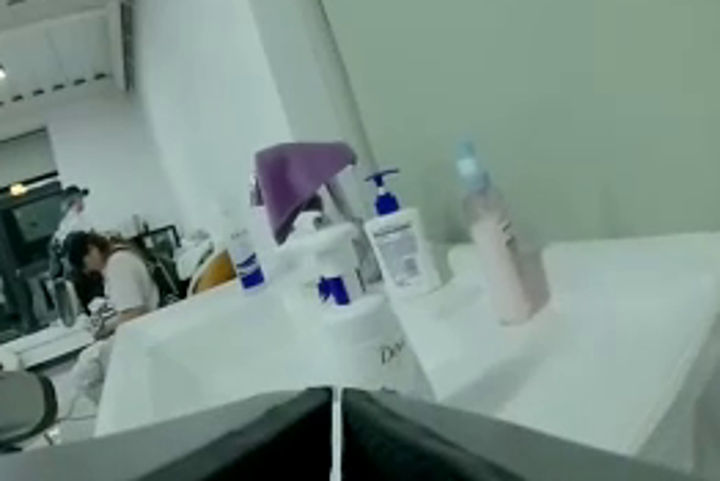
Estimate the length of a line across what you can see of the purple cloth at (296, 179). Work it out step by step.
True span: about 10.8 cm
Endpoints: (266, 149), (315, 197)
Span in pixels = sqrt((315 - 266)^2 + (197 - 149)^2) = 69 px
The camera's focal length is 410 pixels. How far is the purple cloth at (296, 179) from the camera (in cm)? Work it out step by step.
Distance = focal length * true span / span in pixels = 410 * 10.8 / 69 = 64.2 cm
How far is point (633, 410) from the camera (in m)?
0.23
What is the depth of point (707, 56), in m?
0.38
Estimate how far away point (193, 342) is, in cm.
79.2
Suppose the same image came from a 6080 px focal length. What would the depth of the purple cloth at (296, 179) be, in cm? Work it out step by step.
Distance = focal length * true span / span in pixels = 6080 * 10.8 / 69 = 951.7 cm
